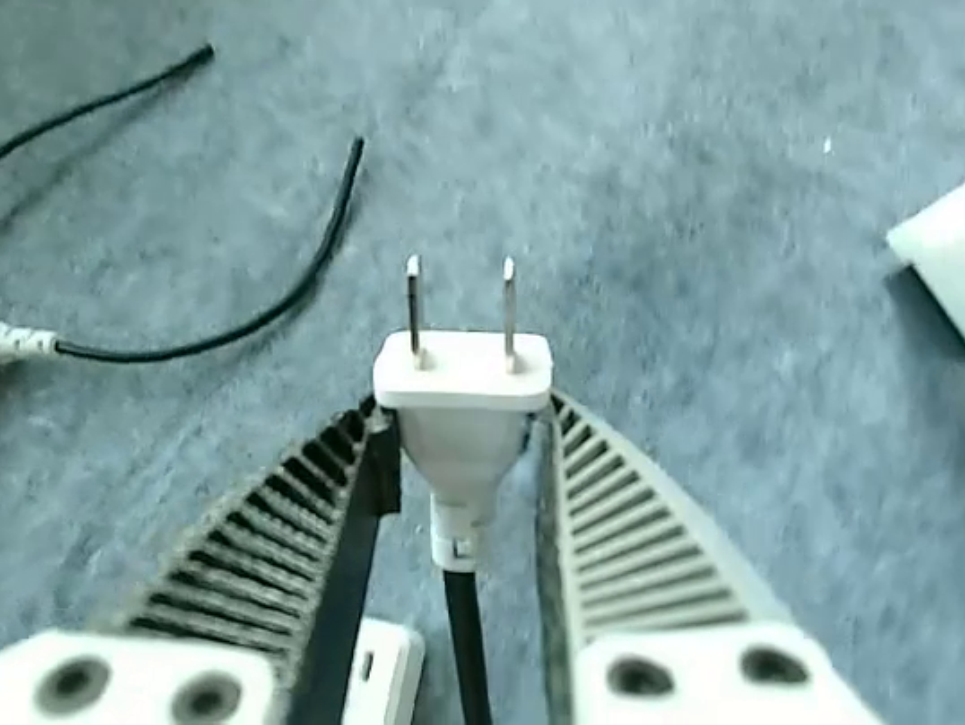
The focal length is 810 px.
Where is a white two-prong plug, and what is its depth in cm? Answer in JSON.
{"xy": [461, 392], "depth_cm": 11.9}
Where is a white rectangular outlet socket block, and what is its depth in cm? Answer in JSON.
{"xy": [390, 648], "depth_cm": 18.8}
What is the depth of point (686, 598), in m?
0.083
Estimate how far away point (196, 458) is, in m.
0.235
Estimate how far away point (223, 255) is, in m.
0.260
